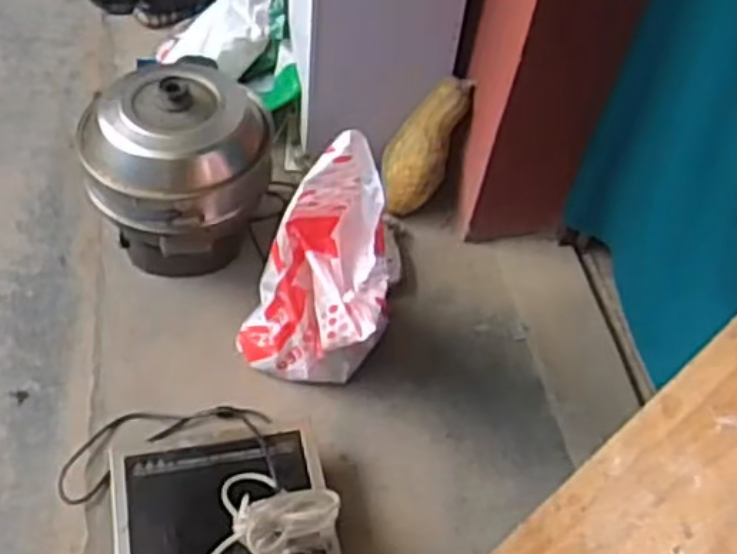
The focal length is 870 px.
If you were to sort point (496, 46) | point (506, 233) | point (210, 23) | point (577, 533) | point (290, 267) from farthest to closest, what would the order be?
point (210, 23) → point (506, 233) → point (496, 46) → point (290, 267) → point (577, 533)

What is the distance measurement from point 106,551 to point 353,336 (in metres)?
0.583

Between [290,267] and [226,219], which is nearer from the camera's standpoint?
[290,267]

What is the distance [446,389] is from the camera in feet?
6.348

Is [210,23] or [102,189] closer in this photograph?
[102,189]

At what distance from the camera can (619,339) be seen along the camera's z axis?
217.2 cm

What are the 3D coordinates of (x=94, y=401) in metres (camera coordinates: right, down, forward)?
(-0.568, 0.260, 1.803)

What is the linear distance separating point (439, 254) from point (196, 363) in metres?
0.769

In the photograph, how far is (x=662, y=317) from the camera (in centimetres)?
198.5

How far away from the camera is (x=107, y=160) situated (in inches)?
69.32

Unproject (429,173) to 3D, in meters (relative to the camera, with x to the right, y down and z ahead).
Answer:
(0.157, -0.269, 2.261)

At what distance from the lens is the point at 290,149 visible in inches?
97.20

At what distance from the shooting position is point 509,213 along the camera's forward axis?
2215mm

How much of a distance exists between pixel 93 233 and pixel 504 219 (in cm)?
107.3

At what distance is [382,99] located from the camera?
211.1 cm

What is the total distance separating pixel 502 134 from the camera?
6.700 ft

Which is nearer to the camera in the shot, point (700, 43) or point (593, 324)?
point (700, 43)

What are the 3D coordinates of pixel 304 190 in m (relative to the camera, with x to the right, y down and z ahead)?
(-0.112, -0.152, 1.530)

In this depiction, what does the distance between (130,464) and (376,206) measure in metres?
0.651

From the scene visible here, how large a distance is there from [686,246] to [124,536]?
1255mm

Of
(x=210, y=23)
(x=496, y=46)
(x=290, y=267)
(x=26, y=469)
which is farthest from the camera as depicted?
(x=210, y=23)

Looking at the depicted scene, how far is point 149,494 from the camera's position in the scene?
1.550m

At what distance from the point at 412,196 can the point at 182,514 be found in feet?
3.516
